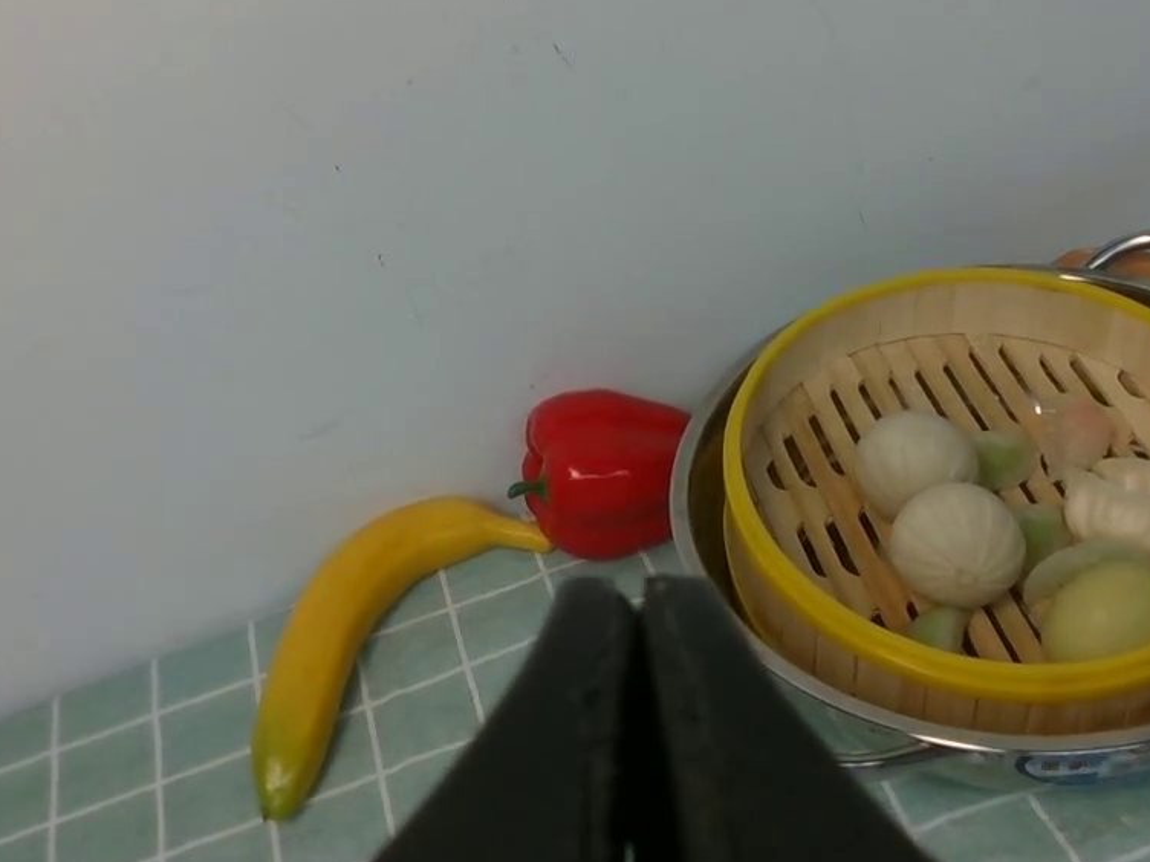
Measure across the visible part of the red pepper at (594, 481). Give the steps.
Real span ≈ 7.8 cm
Edge pixels: (583, 556), (608, 390)
Span in pixels = √((608 − 583)² + (556 − 390)²) = 168 px
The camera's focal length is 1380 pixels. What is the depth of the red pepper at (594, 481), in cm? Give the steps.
Depth = focal length × real span ÷ span in pixels = 1380 × 7.8 ÷ 168 = 64.1 cm
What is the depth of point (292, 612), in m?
0.67
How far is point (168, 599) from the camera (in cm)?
65.6
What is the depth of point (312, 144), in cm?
55.8
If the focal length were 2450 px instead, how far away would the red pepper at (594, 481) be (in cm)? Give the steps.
Depth = focal length × real span ÷ span in pixels = 2450 × 7.8 ÷ 168 = 113.8 cm
